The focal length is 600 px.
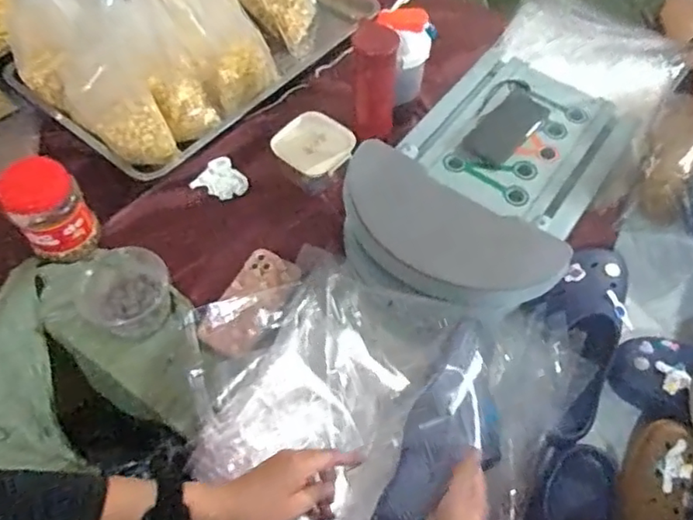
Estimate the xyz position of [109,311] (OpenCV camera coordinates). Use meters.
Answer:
(-0.324, 0.071, 0.845)

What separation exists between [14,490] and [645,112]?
3.190 feet

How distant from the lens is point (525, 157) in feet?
2.956

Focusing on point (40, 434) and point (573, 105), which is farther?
point (573, 105)

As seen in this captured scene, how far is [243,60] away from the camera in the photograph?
97.5 centimetres

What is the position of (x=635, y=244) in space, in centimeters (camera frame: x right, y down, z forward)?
(44.5, -2.3, 89.2)

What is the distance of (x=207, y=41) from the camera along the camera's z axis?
987mm

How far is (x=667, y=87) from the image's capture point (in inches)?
37.54

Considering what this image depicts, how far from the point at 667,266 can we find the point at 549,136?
0.880ft

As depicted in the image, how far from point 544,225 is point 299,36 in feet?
1.896

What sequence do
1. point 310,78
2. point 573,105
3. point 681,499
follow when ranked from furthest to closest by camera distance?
point 310,78
point 573,105
point 681,499

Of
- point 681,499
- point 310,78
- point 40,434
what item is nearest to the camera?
point 681,499

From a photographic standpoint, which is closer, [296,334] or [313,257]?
[296,334]

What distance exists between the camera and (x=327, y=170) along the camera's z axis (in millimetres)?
906

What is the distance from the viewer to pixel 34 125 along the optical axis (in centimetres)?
98.5

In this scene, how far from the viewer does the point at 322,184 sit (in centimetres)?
96.8

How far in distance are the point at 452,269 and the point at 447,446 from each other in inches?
11.34

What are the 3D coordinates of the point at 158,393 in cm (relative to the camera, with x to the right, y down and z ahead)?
(-24.1, 17.3, 79.1)

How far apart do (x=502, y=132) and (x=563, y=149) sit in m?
0.098

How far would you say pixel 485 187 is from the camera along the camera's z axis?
872mm

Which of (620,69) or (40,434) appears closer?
(40,434)

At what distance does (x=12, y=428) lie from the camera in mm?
808
